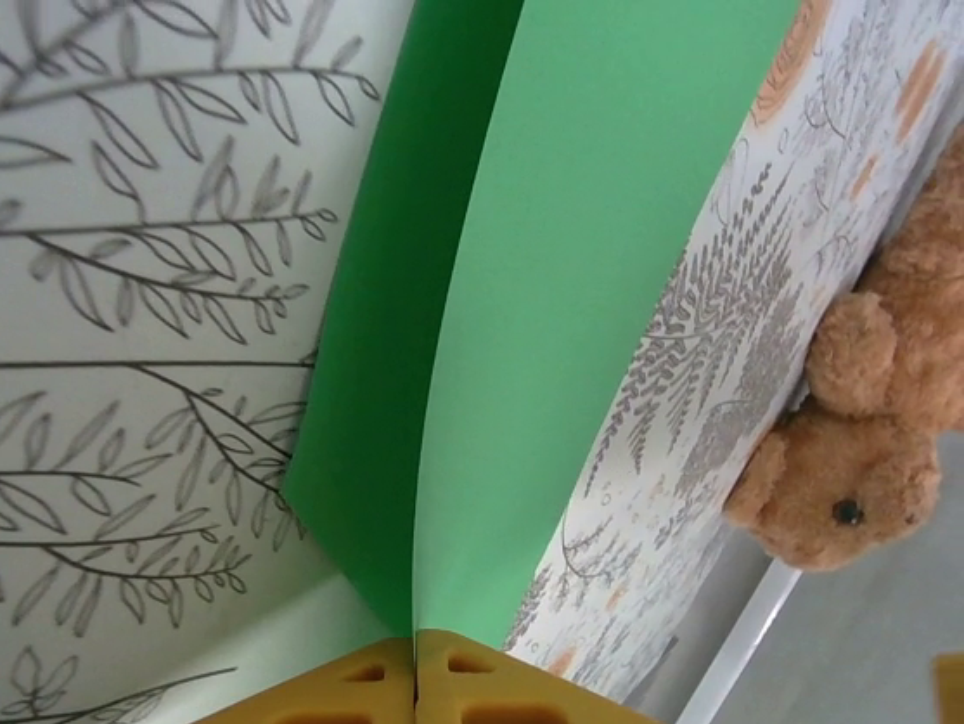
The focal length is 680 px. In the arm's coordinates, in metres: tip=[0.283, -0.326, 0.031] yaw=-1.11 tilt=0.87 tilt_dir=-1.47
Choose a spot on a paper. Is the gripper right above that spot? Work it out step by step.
Paper: pixel (585, 312)
Spot straight below the gripper: (316, 588)
Offset right in the image ≈ 0.063 m
Offset up in the image ≈ 0.021 m
Image right, in the arm's axes = (cos(yaw), sin(yaw)) = (cos(-1.11), sin(-1.11)) = (0.445, -0.896)
Image up, in the arm's axes = (-sin(yaw), cos(yaw)) = (0.896, 0.445)
Move = offset right × image right + offset up × image up = 0.063 × (0.445, -0.896) + 0.021 × (0.896, 0.445) = (0.047, -0.047) m
Goal = tip + move = (0.283, -0.326) + (0.047, -0.047) = (0.330, -0.373) m
Length of the move = √(0.047² + (-0.047)²) = 0.066 m
Lined up (within 0.02 m)? 0.066 ≥ 0.02, so no
